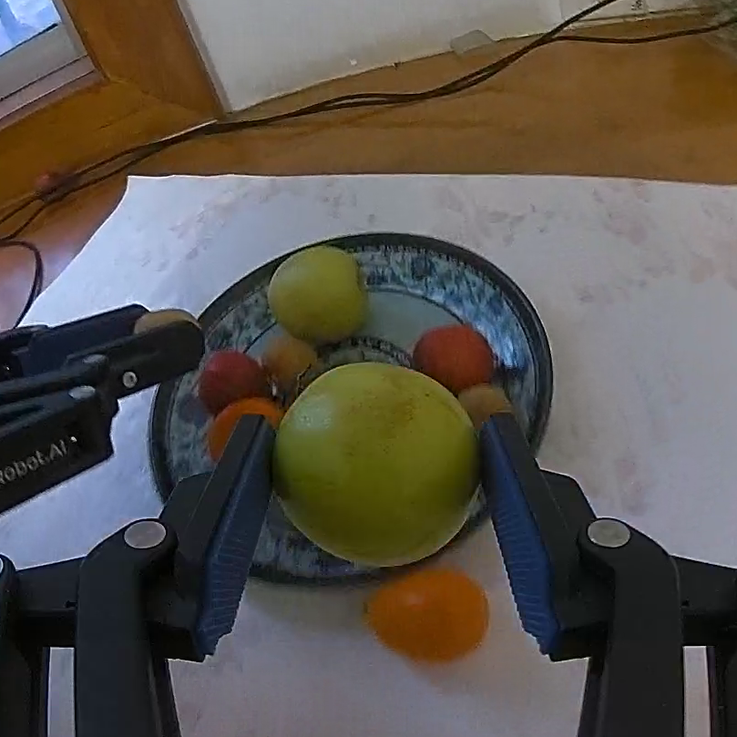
check: width of the big green fruit near (x=377, y=462) < 9.3 cm? True or false?
Answer: true
Tell me the distance from the viewpoint to the blue-patterned plate near (x=423, y=281). (Unit: cm)
Answer: Approximately 26.9 cm.
camera to the big green fruit near (x=377, y=462) distance pls
(Unit: cm)
Answer: Close to 10.2 cm.
So how far is the blue-patterned plate near (x=423, y=281) from the big green fruit near (x=377, y=462)? (Unit: cm)
Answer: Around 17.2 cm, point to point.
